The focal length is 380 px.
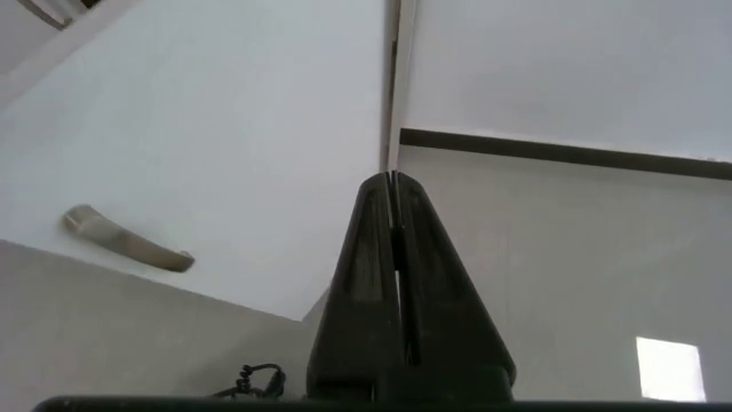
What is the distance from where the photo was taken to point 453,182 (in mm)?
974

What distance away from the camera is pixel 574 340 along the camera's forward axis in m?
0.790

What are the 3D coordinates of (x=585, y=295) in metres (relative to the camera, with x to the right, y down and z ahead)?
(0.492, 0.203, 0.829)

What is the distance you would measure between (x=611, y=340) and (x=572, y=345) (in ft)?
0.266

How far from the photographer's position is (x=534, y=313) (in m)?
0.821

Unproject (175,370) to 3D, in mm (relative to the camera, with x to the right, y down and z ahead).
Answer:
(-415, 363, 815)

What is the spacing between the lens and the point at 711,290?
32.00 inches

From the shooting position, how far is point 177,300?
2.874 feet

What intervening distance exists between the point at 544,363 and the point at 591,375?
9.2 cm

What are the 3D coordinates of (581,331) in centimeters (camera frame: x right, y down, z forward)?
(46.6, 27.1, 79.7)

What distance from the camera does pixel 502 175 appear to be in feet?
3.210

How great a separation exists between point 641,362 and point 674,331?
0.105 metres

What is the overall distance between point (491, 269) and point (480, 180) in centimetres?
23.8

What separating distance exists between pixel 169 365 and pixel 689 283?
3.828ft

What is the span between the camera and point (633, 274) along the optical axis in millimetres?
842

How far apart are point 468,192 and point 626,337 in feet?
1.503

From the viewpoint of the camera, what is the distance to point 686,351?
2.506 feet

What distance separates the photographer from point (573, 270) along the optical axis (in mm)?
856
